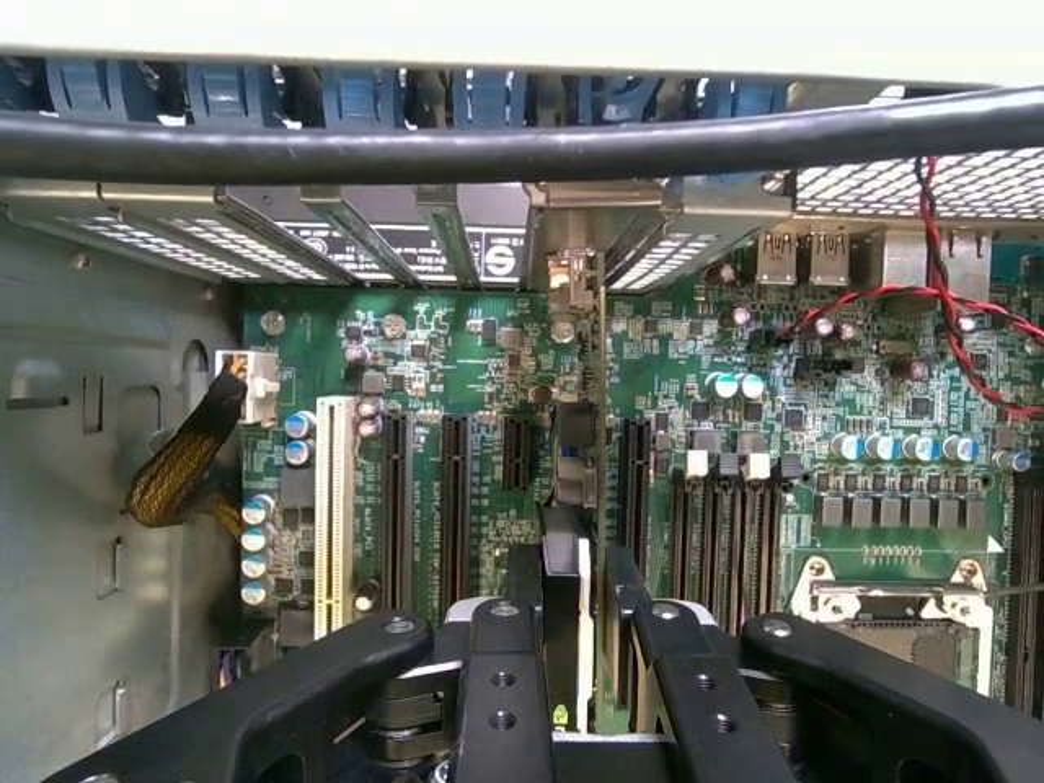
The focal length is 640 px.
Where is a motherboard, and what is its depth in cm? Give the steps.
Pixel: (821, 473)
Edge pixels: (243, 432), (1021, 485)
Size in the image = √((1021 − 243)² + (485 − 432)²) = 780 px
Real size ≈ 27.7 cm
Depth = focal length × real size / size in the image = 640 × 27.7 / 780 = 22.7 cm
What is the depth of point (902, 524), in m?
0.223
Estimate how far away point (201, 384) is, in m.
0.211
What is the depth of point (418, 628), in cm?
10.3
